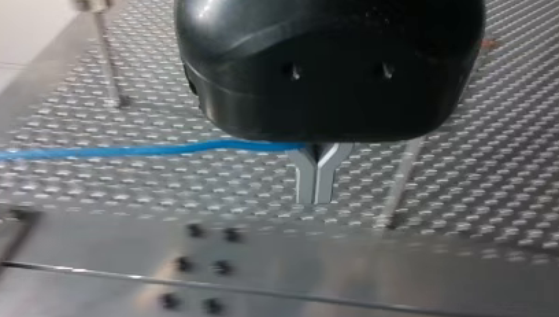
What distance is the spot at pixel (302, 238) from the camera at, in mm? Return JSON.
Answer: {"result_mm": 334}
How far away does the spot at pixel (547, 235) sit from the point where this was shot, in mm? Return JSON.
Answer: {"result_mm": 345}
If you measured straight from the spot at pixel (537, 244) to the spot at pixel (302, 238) with a ruler, what would you get, in mm? Return JSON.
Answer: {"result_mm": 193}
Kindly provide the distance between the spot at pixel (214, 221) and the spot at pixel (185, 98). In mm, please. Return JSON.
Answer: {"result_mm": 175}
Let me check the distance from the spot at pixel (267, 190) to the spot at pixel (547, 235). In mm, please. Return JSON.
Answer: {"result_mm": 238}
What's the camera depth reading for the spot at pixel (214, 221), in mm? Return JSON.
Answer: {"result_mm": 341}
